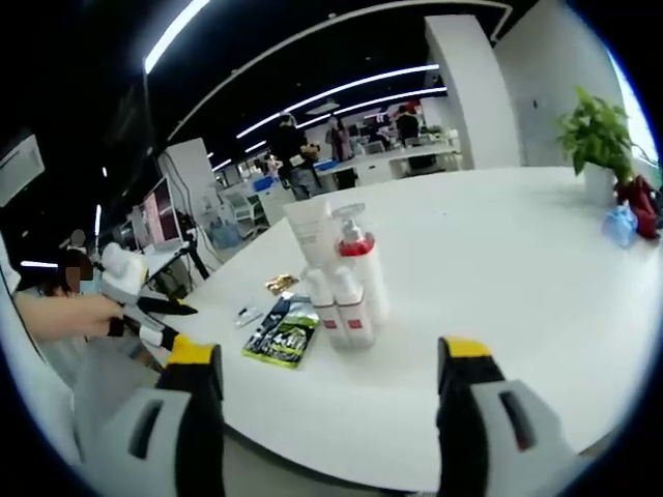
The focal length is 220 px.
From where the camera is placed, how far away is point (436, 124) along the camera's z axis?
4.26 meters

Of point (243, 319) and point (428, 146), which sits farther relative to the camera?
point (428, 146)

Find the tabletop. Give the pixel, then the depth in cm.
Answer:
[497,269], 28.2 cm

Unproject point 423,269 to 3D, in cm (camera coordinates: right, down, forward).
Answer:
(16.7, 4.0, 36.1)

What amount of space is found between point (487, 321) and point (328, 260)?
0.735 ft

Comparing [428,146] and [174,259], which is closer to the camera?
[174,259]

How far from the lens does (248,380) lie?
250mm

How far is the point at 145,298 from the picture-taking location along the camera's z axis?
0.25 meters

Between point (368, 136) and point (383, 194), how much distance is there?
400.1 centimetres

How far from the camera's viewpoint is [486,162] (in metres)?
1.93

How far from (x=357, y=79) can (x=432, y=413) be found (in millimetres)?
4941

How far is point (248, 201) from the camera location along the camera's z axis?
3.30m

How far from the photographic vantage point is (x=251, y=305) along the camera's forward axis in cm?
42.6

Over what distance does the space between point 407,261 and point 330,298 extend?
22.8 cm

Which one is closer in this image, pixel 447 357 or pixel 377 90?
pixel 447 357

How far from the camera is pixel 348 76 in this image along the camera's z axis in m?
3.40

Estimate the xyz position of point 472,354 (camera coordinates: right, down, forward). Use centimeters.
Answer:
(6.6, 4.9, 7.5)

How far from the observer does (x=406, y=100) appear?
168.67 inches
